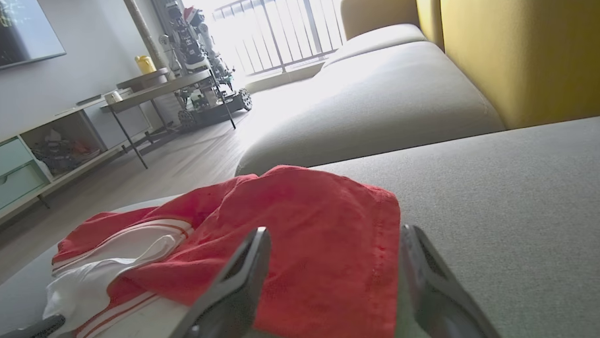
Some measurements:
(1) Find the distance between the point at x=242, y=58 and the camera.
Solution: Depth: 4205 millimeters.
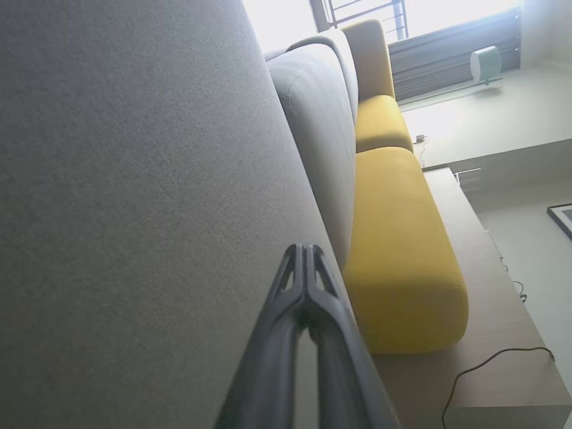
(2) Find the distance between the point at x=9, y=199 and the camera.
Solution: Depth: 118 millimeters.
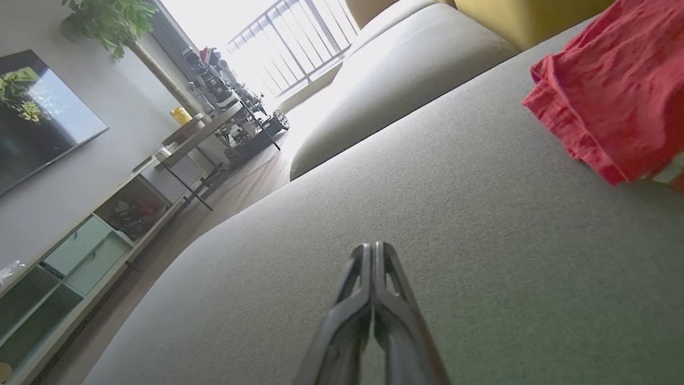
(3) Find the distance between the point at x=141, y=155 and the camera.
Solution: Depth: 3077 millimeters.
